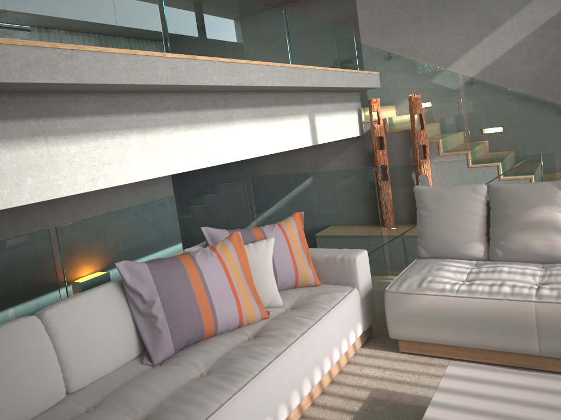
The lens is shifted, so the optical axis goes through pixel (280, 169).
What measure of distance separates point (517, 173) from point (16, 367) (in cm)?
338

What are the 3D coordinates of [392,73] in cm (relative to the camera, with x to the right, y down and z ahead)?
(143, -122, 616)

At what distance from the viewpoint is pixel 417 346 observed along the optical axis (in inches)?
110

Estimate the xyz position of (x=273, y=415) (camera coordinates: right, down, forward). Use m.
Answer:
(-0.03, 1.06, 2.08)

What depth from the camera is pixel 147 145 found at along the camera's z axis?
319 centimetres

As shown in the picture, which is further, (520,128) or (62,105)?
(520,128)

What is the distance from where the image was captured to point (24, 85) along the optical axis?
2.27m

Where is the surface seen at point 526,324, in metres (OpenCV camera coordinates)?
(1.23, 0.78, 2.43)

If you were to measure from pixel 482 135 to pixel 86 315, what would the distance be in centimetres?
489

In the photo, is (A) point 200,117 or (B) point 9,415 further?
(A) point 200,117

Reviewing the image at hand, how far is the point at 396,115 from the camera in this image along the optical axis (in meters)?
6.20

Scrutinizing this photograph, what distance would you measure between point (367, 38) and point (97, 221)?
18.2 feet

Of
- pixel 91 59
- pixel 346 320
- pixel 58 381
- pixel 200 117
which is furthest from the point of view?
pixel 200 117

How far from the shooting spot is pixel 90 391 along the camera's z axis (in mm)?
2108

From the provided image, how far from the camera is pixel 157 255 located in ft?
12.7

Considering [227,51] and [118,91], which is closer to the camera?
[118,91]

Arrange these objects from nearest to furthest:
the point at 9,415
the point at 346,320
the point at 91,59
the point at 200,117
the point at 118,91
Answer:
the point at 9,415
the point at 91,59
the point at 346,320
the point at 118,91
the point at 200,117

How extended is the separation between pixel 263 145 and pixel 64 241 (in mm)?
1846

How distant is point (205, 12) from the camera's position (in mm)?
3664

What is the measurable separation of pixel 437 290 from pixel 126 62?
2.16 meters

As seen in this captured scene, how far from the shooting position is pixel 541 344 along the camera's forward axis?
241 centimetres

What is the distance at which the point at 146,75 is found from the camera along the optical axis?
2.84 m

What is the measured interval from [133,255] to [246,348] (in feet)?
5.53
